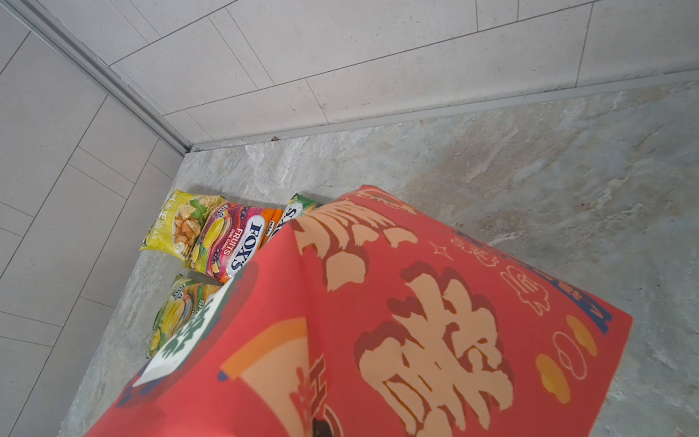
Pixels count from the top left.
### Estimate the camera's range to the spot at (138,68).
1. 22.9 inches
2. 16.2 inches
1

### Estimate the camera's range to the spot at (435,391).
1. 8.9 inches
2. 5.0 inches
2

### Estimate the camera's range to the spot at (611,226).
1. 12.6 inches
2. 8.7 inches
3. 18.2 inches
1

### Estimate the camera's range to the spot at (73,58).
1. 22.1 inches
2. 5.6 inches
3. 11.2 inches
1

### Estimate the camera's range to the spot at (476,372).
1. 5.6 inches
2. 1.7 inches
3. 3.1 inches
1

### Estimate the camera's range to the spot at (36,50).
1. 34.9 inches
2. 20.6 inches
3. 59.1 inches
2

